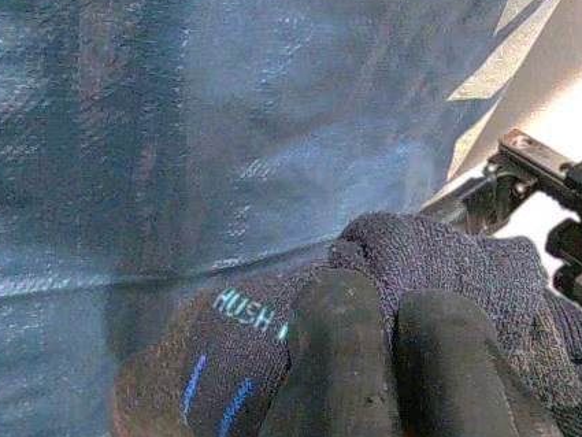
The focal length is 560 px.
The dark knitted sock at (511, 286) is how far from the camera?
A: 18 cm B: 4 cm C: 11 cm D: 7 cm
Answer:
C
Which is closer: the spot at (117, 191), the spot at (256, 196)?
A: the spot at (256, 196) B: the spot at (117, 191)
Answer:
B
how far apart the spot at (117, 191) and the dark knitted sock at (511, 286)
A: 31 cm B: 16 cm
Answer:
B
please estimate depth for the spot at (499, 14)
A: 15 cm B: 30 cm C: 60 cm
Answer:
B
